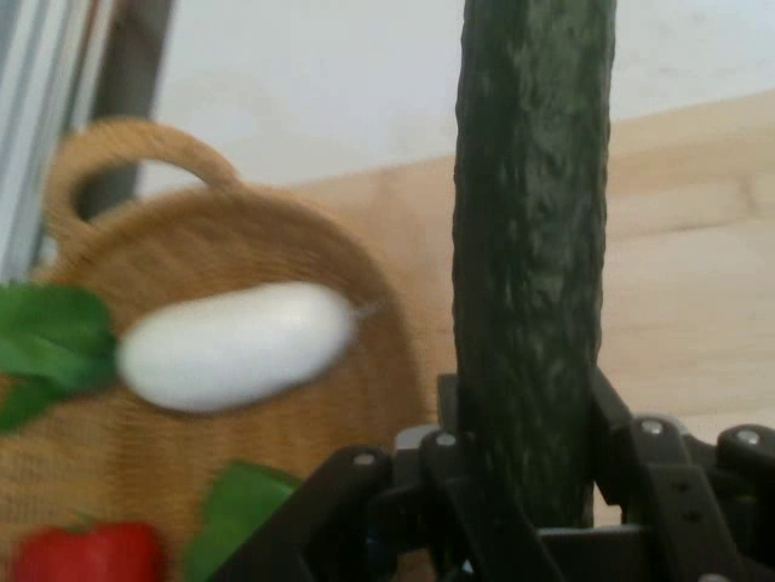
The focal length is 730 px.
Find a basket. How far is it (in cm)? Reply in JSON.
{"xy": [292, 232], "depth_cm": 39.5}
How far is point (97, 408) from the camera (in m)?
0.440
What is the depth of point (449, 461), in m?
0.127
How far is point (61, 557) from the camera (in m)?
0.377
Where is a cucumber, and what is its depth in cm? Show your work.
Position in the image: (533, 268)
Opposite edges: (453, 257), (603, 264)
Size in the image = sqrt((603 - 453)^2 + (264 - 257)^2) = 150 px
Real size ≈ 3.1 cm
Distance = focal length * real size / size in the image = 730 * 3.1 / 150 = 15.1 cm
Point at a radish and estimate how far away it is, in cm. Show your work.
Position in the image: (231, 346)
Opposite edges: (118, 374), (358, 322)
Size in the image = sqrt((358 - 118)^2 + (374 - 322)^2) = 246 px
Real size ≈ 13.2 cm
Distance = focal length * real size / size in the image = 730 * 13.2 / 246 = 39.2 cm
